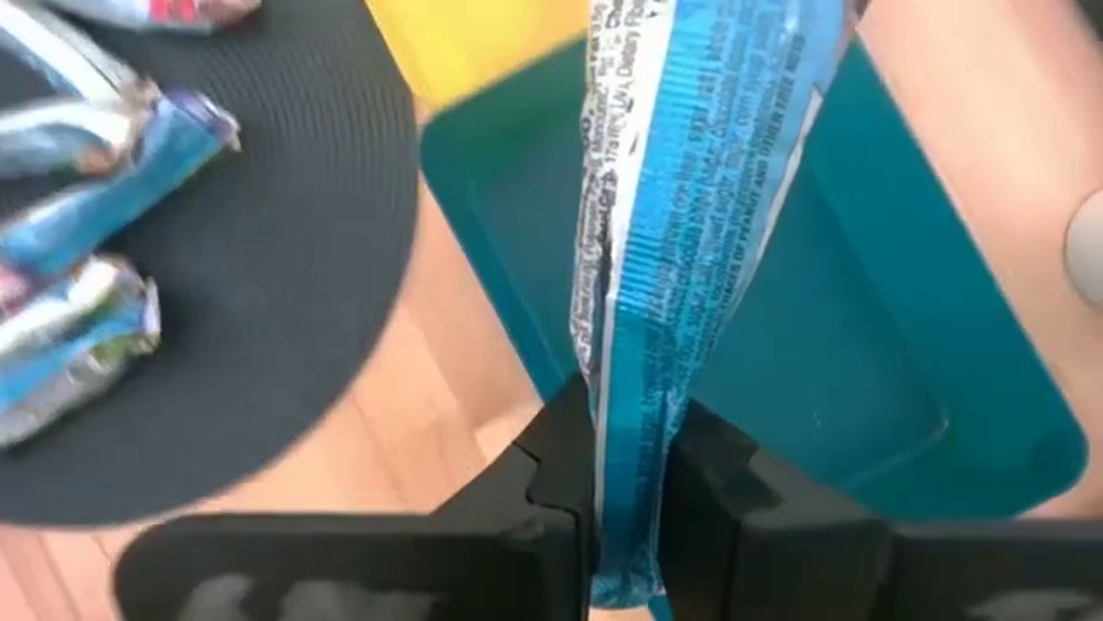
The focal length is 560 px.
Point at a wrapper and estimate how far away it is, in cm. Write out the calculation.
Position in the image: (74, 135)
Edge pixels: (72, 101), (76, 170)
Apparent size = sqrt((76 - 72)^2 + (170 - 101)^2) = 69 px
Actual size: about 3.5 cm
Depth = focal length * actual size / apparent size = 560 * 3.5 / 69 = 28.4 cm
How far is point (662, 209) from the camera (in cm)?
6.4
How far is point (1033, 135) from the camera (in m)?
0.29
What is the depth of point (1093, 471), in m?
0.29
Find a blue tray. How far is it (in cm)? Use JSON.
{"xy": [874, 371], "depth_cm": 28.9}
